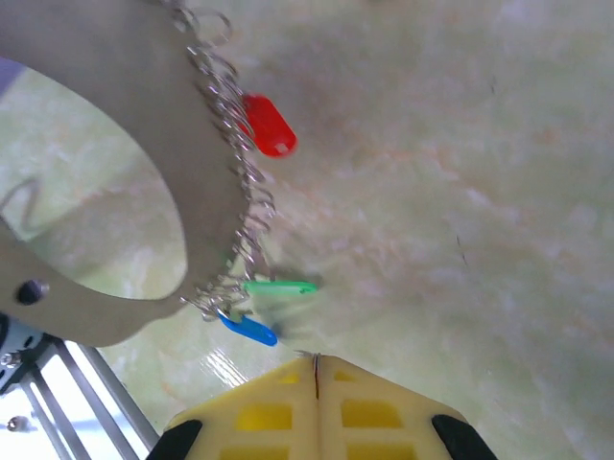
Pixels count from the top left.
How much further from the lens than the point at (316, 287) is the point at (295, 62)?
6.9 cm
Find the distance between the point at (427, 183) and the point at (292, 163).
10.3 cm
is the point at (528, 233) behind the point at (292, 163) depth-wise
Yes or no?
no
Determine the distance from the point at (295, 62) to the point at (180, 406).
28.6 cm
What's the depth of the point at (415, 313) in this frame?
22.7 cm
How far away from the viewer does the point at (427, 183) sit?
25.0 cm
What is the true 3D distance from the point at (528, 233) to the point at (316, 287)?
13.5 cm
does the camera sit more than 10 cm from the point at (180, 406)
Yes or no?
yes
